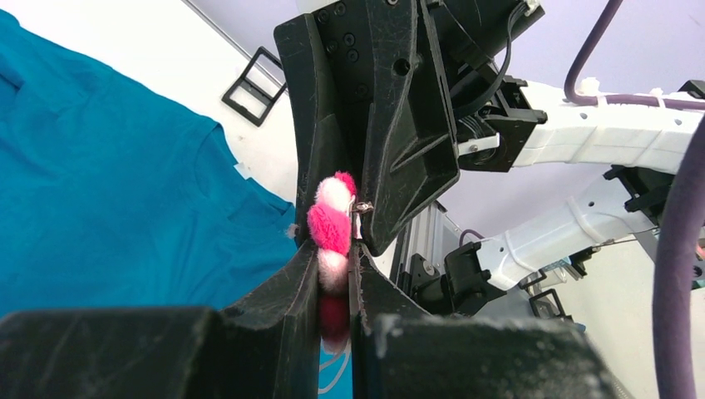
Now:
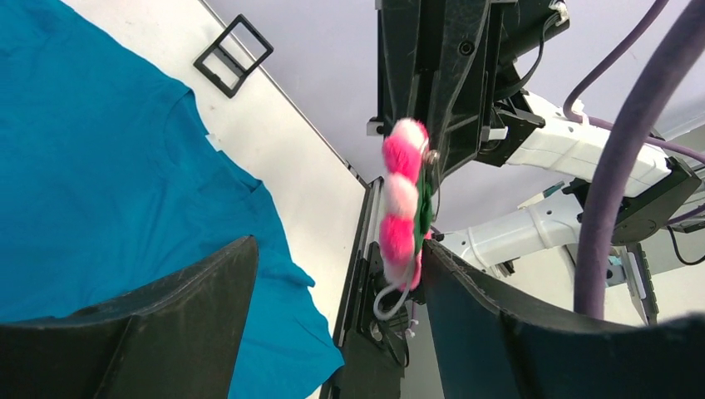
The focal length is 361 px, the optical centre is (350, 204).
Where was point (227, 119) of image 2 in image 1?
[255, 147]
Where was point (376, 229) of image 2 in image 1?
[417, 242]
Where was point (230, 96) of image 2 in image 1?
[258, 124]
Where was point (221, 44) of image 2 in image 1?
[247, 77]
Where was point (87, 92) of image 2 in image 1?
[124, 139]
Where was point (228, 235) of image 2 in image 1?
[259, 259]
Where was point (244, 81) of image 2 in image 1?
[271, 109]
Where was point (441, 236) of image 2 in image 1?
[477, 244]
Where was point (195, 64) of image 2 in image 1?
[223, 99]
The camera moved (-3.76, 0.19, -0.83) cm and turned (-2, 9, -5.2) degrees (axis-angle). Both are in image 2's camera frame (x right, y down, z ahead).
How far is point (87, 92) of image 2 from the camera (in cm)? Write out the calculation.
Same point in image 1: (124, 139)
Lens distortion: small
With the camera's turn undone = (124, 139) rotated by (2, -9, 5.2) degrees = (42, 91)
Shift in x = 42 - 87 = -45 px
Pixels from centre = 42 - 350 = -308 px
Depth = (focal length * move right - pixels from centre * move ahead) / shift = (361 * (-3.76) - (-308) * (-0.83)) / (-45) = (-1357.36 - 255.64) / (-45) = -1613 / (-45) = 35.8 cm
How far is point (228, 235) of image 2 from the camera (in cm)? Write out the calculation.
Same point in image 1: (259, 259)
Lens distortion: small
With the camera's turn undone = (259, 259) rotated by (2, -9, 5.2) degrees = (192, 237)
Shift in x = 192 - 228 = -36 px
Pixels from centre = 192 - 350 = -158 px
Depth = (focal length * move right - pixels from centre * move ahead) / shift = (361 * (-3.76) - (-158) * (-0.83)) / (-36) = (-1357.36 - 131.14) / (-36) = -1488.5 / (-36) = 41.3 cm
